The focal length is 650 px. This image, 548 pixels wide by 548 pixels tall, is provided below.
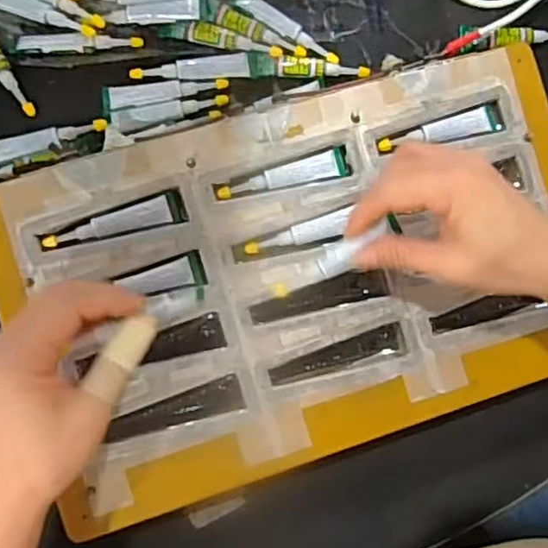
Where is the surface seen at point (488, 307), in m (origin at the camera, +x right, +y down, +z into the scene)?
(0.150, 0.023, 0.436)

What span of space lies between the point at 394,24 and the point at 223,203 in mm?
186

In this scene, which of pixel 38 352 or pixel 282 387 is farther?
pixel 282 387

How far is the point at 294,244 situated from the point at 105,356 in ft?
0.461

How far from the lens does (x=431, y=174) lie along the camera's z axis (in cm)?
33.3

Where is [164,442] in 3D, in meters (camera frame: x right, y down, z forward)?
(-0.068, 0.106, 0.423)

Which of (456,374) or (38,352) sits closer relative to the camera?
(38,352)

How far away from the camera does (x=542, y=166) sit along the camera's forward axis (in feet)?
1.398

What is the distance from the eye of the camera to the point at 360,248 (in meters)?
0.371

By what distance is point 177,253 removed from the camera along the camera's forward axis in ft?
1.374

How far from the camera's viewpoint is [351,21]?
0.461 meters

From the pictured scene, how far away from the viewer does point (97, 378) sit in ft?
1.138

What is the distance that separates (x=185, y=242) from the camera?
1.380 ft

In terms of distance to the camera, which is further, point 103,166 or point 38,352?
point 103,166

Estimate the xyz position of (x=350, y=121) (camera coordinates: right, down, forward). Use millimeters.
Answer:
(52, -102, 423)

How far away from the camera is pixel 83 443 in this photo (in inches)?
13.64

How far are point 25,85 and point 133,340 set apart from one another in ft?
0.698

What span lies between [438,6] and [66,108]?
0.275 meters

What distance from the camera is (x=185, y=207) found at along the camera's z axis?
1.385 ft

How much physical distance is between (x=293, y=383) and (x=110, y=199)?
16.6 centimetres

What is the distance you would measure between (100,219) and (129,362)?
0.361 feet
